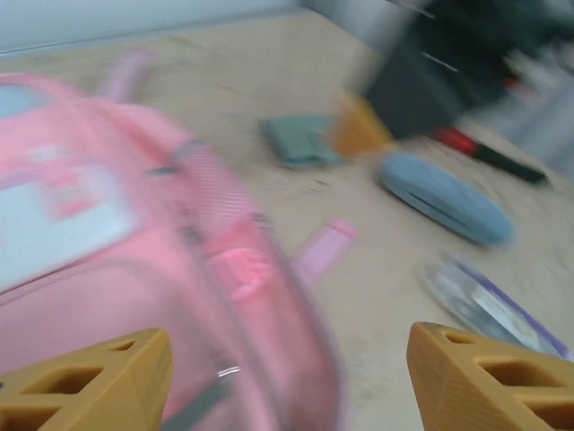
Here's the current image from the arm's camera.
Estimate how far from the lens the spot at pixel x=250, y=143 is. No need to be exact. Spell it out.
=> Four hundred one millimetres.
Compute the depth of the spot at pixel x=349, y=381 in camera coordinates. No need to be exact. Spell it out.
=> Two hundred sixty-one millimetres.
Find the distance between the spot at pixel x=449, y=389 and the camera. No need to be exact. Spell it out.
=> Seventy-two millimetres.
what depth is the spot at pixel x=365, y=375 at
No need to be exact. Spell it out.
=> Two hundred sixty-seven millimetres.
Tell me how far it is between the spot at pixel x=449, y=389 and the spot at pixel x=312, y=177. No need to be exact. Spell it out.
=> Three hundred twenty-nine millimetres.
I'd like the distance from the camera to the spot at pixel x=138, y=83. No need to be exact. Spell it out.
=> Four hundred seventeen millimetres.
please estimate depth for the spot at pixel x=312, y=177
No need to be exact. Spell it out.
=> Three hundred ninety-two millimetres.
